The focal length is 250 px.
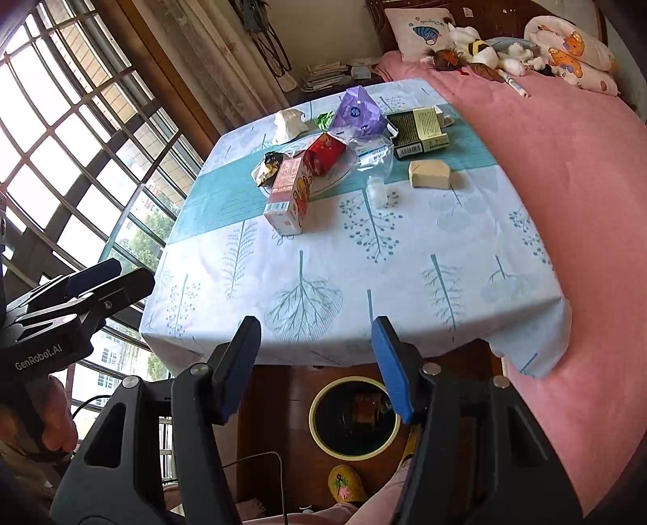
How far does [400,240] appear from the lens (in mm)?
298

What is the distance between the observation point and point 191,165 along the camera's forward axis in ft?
3.136

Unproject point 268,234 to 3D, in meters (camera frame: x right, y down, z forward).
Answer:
(-0.076, -0.028, 0.388)

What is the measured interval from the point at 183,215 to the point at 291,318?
0.416 metres

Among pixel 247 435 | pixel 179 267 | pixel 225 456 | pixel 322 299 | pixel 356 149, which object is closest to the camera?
pixel 322 299

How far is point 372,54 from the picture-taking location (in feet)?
3.930

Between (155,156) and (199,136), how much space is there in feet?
0.815

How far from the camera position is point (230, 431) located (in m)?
0.732

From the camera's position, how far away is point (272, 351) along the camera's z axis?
303 millimetres

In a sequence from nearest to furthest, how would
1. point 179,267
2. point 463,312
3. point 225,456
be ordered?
point 463,312, point 179,267, point 225,456

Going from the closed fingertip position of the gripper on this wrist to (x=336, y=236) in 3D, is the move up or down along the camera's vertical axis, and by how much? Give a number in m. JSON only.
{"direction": "up", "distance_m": 0.058}

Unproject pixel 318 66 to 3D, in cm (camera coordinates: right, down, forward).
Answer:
(0.8, -107.0, 114.6)

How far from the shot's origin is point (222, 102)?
0.937m

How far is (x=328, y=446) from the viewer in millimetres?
522

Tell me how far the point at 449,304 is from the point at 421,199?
155 millimetres

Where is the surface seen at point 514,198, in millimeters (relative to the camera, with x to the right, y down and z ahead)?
(278, -76, 264)

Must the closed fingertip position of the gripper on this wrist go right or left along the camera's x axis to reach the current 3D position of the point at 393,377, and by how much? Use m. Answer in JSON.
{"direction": "right", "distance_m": 0.027}

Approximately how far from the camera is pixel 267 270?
0.348 meters

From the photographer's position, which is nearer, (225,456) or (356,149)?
(356,149)

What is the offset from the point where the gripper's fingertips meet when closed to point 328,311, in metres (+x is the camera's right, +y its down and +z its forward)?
(0.012, 0.032, 0.152)

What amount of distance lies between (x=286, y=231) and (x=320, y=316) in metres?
0.139

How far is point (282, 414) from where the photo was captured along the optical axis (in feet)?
2.735

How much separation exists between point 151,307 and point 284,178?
35.8 cm

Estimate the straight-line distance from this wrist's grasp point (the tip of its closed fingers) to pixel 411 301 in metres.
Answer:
0.161

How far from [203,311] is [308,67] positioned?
1.481 meters

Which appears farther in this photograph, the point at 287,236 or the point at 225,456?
the point at 225,456

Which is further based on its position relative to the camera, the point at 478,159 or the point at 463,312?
the point at 478,159
